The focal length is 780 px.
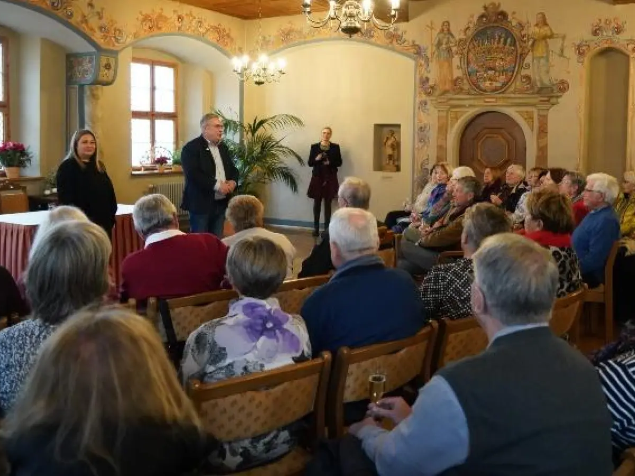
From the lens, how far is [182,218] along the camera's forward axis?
465 inches

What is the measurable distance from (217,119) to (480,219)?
3.63 meters

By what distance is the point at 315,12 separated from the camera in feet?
37.1

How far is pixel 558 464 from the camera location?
164 centimetres

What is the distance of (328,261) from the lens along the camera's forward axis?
453 cm

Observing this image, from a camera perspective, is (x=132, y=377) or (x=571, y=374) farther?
(x=571, y=374)

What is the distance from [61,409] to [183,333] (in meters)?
1.80

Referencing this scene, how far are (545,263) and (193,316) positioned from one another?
1.71 metres

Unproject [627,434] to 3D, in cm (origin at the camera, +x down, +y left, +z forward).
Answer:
(52, -82, 205)

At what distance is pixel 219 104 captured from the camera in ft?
40.4

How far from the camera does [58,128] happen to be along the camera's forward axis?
10147mm

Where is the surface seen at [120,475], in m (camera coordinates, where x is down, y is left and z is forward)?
(0.42, 0.35, 1.39)

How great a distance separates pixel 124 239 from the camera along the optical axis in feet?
22.2

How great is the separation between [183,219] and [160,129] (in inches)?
58.7

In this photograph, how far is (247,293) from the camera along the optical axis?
99.3 inches

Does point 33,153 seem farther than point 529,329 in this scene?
Yes

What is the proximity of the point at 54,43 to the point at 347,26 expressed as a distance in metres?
5.13

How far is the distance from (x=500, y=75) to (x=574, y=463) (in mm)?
9119

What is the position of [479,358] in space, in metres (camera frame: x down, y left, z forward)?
(0.26, -0.35, 1.69)

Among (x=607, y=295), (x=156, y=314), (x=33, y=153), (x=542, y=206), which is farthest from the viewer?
(x=33, y=153)

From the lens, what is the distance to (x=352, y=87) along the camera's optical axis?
11.5 meters

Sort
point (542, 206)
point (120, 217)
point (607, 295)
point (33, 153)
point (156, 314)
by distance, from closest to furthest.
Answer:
point (156, 314), point (542, 206), point (607, 295), point (120, 217), point (33, 153)
